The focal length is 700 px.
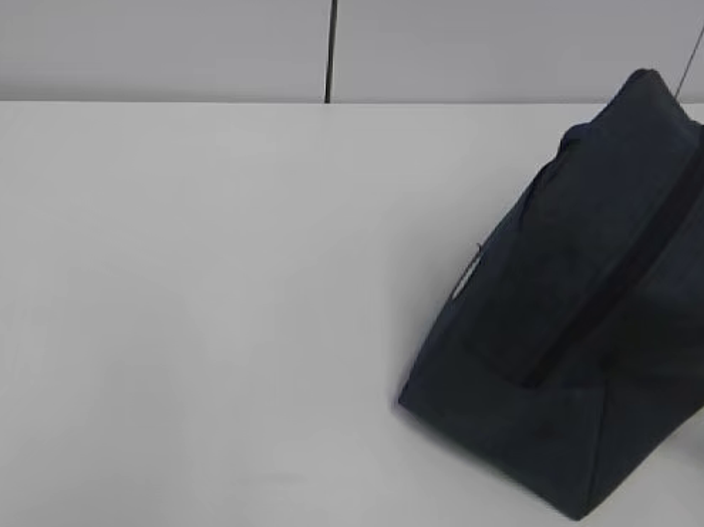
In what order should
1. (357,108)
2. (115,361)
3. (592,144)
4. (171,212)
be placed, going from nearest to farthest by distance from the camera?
(592,144) < (115,361) < (171,212) < (357,108)

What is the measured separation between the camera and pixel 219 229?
0.587 metres

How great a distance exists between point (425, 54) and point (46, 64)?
39.1 cm

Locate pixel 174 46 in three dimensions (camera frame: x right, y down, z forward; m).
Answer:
(-0.180, -0.221, 0.707)

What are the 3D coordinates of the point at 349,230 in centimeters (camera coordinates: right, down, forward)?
(-0.2, -2.8, 60.0)

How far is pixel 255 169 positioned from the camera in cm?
65.8

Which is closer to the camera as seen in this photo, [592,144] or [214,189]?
[592,144]

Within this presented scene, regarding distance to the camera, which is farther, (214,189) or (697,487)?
(214,189)

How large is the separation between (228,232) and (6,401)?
21.2cm

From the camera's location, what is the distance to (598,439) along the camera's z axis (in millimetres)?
396

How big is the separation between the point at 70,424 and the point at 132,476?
5.7 cm

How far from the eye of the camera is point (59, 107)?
28.07 inches

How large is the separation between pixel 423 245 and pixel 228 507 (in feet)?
0.912

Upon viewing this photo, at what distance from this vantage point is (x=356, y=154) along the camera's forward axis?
0.694 metres

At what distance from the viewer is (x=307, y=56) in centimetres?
73.2

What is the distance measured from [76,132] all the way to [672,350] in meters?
0.563

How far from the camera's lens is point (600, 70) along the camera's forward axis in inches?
31.39

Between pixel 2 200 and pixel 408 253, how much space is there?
344 mm

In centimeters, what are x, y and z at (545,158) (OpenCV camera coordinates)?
(19.8, -10.8, 71.4)

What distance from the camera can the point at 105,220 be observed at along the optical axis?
58.3cm

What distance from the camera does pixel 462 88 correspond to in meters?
0.788

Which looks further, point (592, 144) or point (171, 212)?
point (171, 212)

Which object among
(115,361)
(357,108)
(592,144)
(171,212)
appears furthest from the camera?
(357,108)
